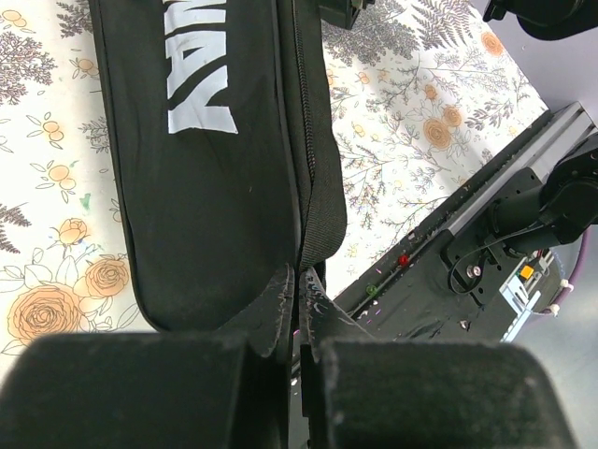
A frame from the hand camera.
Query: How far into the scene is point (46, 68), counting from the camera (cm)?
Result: 27.3 cm
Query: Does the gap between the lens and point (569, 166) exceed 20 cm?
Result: yes
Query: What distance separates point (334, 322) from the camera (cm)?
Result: 8.8 cm
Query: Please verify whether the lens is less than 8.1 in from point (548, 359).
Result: no
